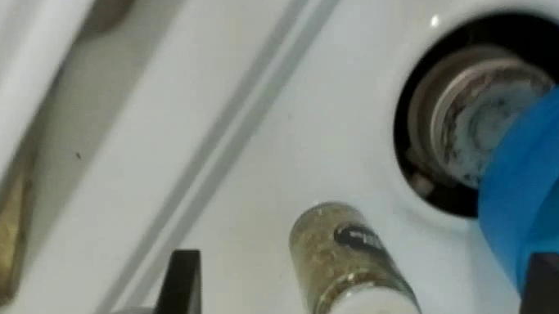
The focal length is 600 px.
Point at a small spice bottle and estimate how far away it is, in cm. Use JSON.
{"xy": [360, 300], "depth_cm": 21.4}
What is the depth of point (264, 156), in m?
0.292
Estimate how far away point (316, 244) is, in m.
0.268
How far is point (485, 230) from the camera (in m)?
0.276
